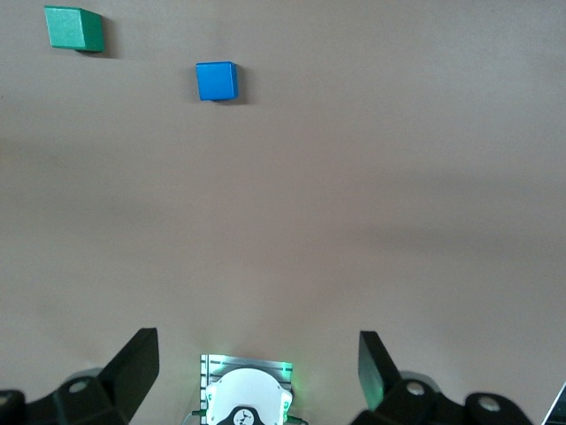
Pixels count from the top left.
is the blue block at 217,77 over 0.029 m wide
yes
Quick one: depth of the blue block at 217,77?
0.475 m
